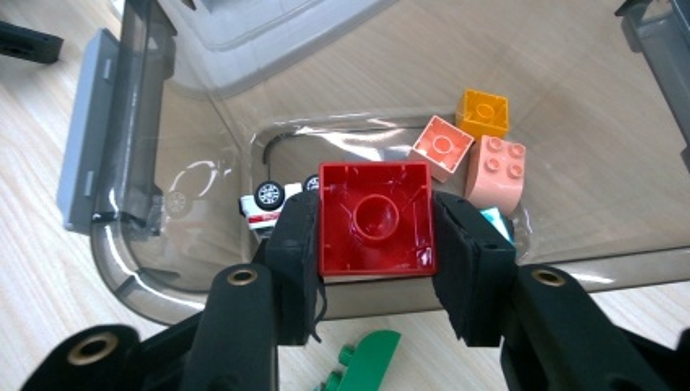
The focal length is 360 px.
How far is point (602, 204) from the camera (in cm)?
19.2
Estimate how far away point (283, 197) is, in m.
0.20
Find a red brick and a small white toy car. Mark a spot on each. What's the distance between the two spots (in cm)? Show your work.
Red brick: at (358, 245), depth ≈ 9.6 cm
Small white toy car: at (266, 202), depth ≈ 20.1 cm
Offset across the image ≈ 4.9 cm
Depth offset = 20.1 − 9.6 = 10.5 cm
Total distance = √(offset across the image² + depth offset²) = √(4.9² + 10.5²) = 11.6 cm
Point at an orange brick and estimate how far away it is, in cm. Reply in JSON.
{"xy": [485, 113], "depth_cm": 25.6}
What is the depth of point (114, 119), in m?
0.13
